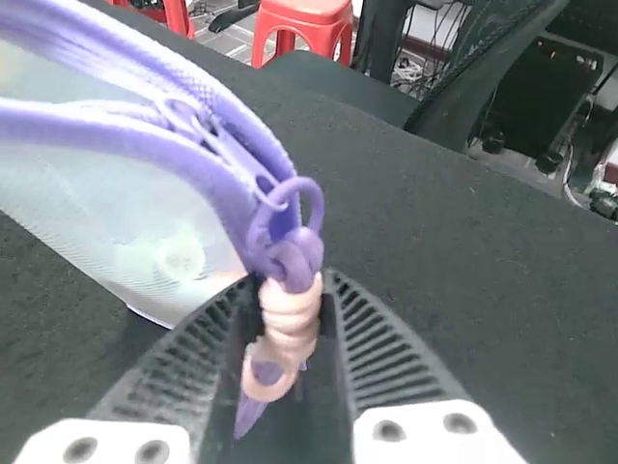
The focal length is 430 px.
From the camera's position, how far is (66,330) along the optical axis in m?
0.25

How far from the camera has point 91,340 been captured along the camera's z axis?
251 mm

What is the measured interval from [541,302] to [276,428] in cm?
19.9

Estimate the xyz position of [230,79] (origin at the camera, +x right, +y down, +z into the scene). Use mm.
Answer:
(-87, -154, 439)

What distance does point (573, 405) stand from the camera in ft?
0.84

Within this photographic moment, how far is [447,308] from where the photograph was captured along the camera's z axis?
0.953ft

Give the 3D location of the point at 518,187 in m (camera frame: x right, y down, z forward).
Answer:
(0.172, -0.039, 0.375)

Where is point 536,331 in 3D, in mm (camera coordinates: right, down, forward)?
(144, 65, 287)

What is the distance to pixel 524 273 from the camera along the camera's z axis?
318 mm

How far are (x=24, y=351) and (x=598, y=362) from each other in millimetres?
343

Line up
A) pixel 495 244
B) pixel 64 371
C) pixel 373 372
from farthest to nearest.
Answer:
pixel 495 244
pixel 64 371
pixel 373 372

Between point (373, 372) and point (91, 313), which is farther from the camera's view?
point (91, 313)

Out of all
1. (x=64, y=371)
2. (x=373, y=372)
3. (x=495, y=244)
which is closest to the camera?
(x=373, y=372)

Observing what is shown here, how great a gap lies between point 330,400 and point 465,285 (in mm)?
127

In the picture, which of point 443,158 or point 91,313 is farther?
point 443,158

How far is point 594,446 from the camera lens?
0.24m

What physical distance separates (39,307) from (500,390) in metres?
0.28

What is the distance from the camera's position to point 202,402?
0.08 metres

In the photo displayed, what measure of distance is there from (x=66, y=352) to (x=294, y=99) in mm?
293

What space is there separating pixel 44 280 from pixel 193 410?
0.782ft

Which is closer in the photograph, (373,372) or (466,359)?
(373,372)

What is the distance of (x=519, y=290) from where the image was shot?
12.10 inches

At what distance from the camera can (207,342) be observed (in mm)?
99
